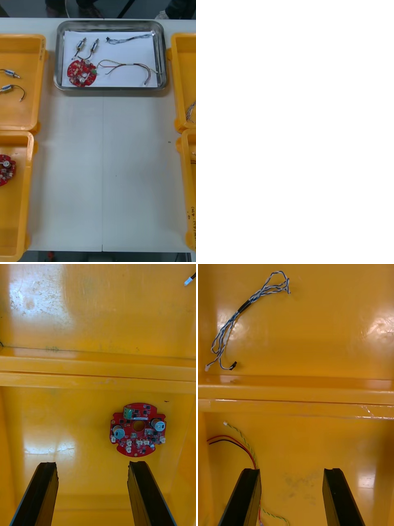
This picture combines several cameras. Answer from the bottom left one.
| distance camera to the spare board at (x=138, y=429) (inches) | 10 |
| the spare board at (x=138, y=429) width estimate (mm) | 90 |
